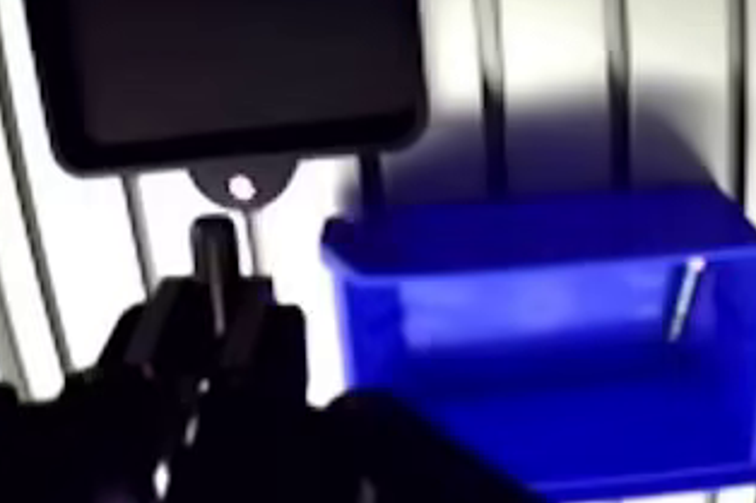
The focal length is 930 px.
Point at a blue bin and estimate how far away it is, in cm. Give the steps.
Location: (569, 318)
Opposite edges: (557, 198), (580, 498)
Size in pixels = √((580 - 557)² + (498 - 198)²) = 301 px
Real size ≈ 11.6 cm
Distance from the camera = focal length × real size / size in pixels = 930 × 11.6 / 301 = 35.8 cm
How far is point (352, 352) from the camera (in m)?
0.352
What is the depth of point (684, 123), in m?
0.355
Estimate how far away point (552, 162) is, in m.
0.364
